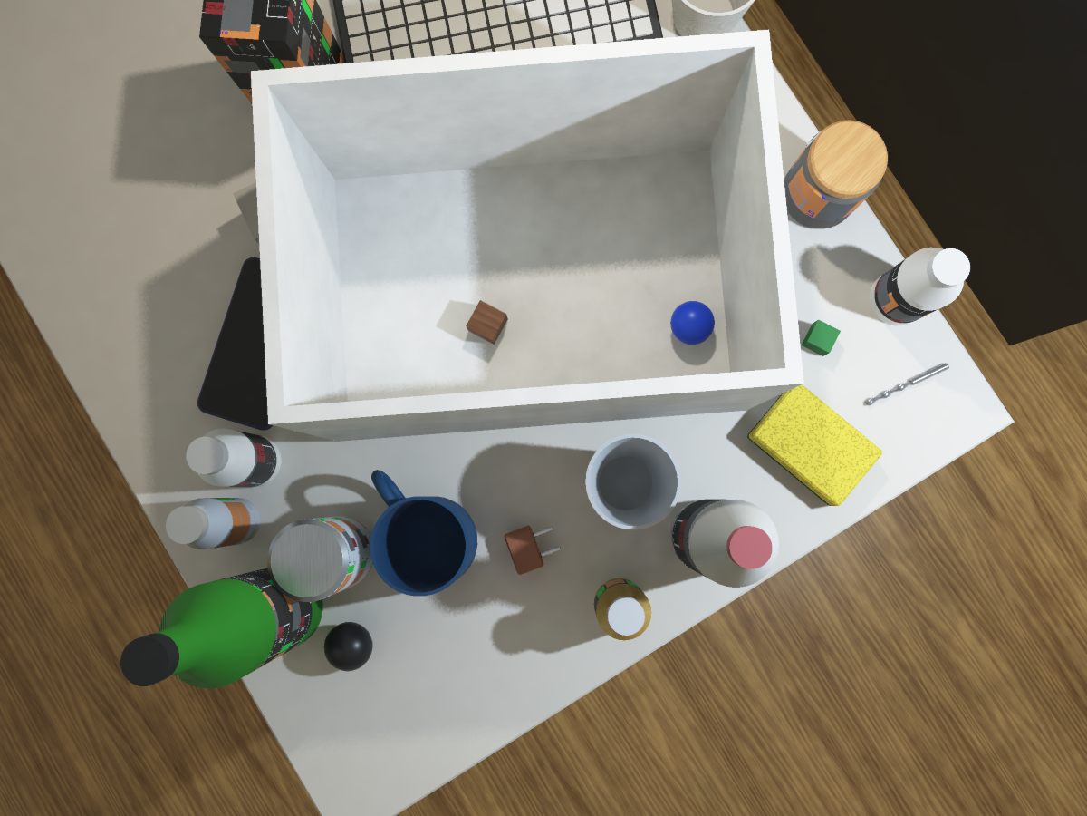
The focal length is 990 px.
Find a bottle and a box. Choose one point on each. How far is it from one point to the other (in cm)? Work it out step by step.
Bottle: at (726, 540), depth ~ 72.4 cm
Box: at (266, 36), depth ~ 77.4 cm
Difference across the image ~ 52.1 cm
Depth difference = 77.4 - 72.4 = 5.0 cm
Distance = sqrt(difference across the image**2 + depth difference**2) = sqrt(52.1**2 + 5.0**2) = 52.3 cm
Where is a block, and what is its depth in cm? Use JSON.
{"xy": [821, 337], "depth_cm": 90.0}
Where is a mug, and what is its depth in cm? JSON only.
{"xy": [420, 540], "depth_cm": 90.9}
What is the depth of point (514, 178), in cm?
93.8
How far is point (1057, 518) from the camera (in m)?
1.529
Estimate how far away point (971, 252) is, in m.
1.497
